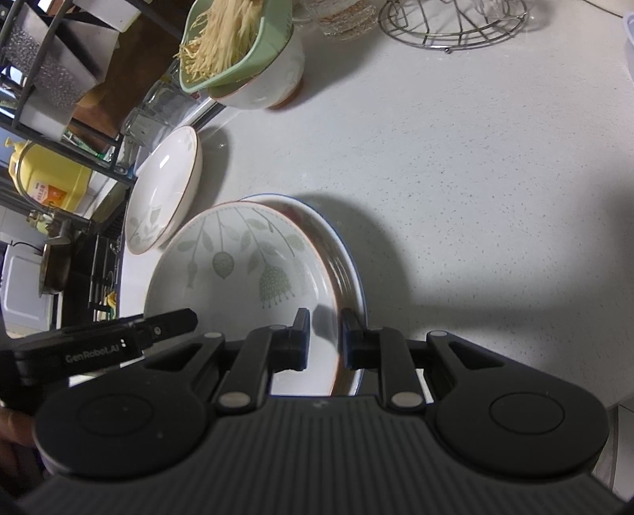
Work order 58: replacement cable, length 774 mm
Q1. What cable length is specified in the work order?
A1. 774 mm

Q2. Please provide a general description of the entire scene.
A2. A black gripper is positioned over a pale speckled countertop, close to a white plate with a botanical pattern that overlaps another blue-rimmed dish. A smaller white dish, a pale green container holding noodle-like strands and a round wire stand are also on the counter. A dark rack and a yellow container are visible on the left.

Q3. distance the spot at pixel (137, 239) and the spot at pixel (487, 92)
Use meters.
A3. About 0.443 m

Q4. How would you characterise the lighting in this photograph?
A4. Bright, with soft shadows

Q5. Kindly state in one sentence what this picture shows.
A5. The picture shows a black gripper beside patterned dishware on a light-coloured kitchen counter.

Q6. How far is the bowl at (237, 285) from the plate at (349, 269)? Use meters.
A6. About 0.100 m

Q7. From where the camera is, is the bowl at (237, 285) the more distant one compared to the plate at (349, 269)?
A7. Yes

Q8. I'm trying to figure out if the spot at pixel (487, 92) or the spot at pixel (137, 239) is closer to the camera. Which?
A8. The spot at pixel (487, 92)

